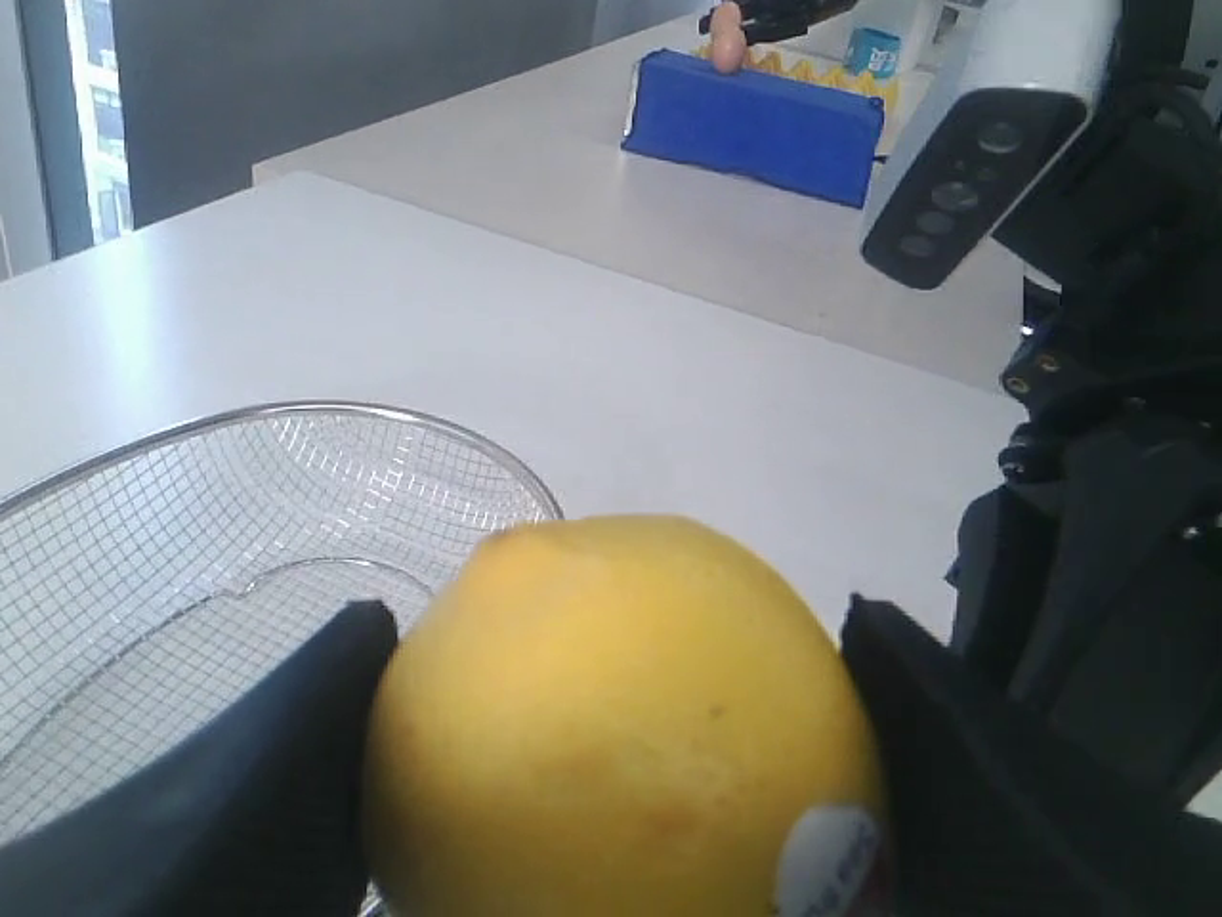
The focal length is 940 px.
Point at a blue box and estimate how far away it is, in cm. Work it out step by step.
Location: (804, 138)
Endpoints: (635, 96), (874, 155)
Span in pixels = √((874 − 635)² + (155 − 96)²) = 246 px
True span ≈ 26.7 cm
Depth = focal length × true span ÷ span in pixels = 940 × 26.7 ÷ 246 = 102.0 cm
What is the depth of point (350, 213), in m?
0.783
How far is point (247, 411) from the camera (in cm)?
40.8
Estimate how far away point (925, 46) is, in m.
1.690
